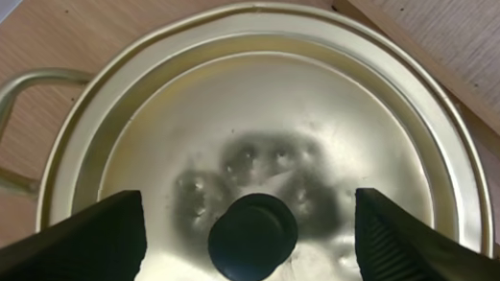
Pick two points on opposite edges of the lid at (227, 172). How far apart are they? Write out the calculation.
Physical size ≈ 16.5 cm
Edges: (44, 174), (481, 171)
Size in the image = √((481 − 44)² + (174 − 171)²) = 437 px
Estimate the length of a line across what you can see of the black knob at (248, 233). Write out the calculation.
Physical size ≈ 2.3 cm
Edges: (226, 212), (279, 264)
Size in the image = √((279 − 226)² + (264 − 212)²) = 74 px
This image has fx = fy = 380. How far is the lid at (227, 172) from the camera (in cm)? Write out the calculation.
Distance from the camera = focal length × physical size / size in the image = 380 × 16.5 / 437 = 14.3 cm
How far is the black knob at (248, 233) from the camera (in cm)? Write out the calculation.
Distance from the camera = focal length × physical size / size in the image = 380 × 2.3 / 74 = 11.8 cm
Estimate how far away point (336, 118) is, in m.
0.143
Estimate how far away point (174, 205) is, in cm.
14.2
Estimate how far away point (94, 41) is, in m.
0.226
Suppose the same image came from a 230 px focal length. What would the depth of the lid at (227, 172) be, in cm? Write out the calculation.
Distance from the camera = focal length × physical size / size in the image = 230 × 16.5 / 437 = 8.7 cm
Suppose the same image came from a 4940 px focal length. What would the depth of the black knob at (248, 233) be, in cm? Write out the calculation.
Distance from the camera = focal length × physical size / size in the image = 4940 × 2.3 / 74 = 153.5 cm
